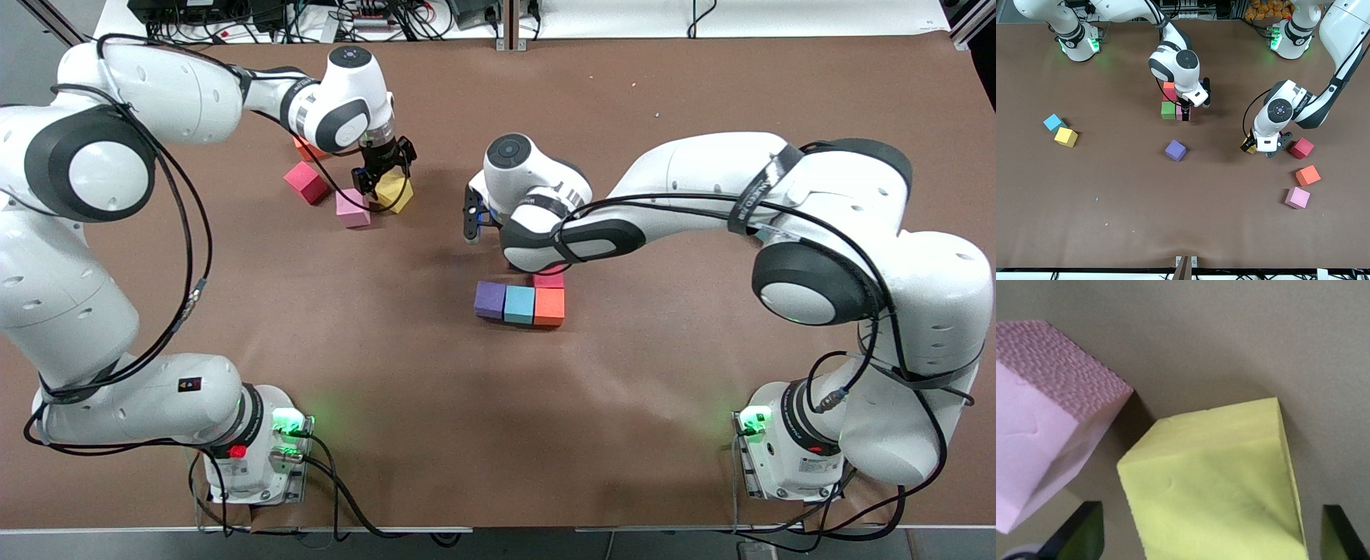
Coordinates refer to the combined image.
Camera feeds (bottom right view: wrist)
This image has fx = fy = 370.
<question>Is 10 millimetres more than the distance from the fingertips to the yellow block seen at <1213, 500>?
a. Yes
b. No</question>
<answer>b.</answer>
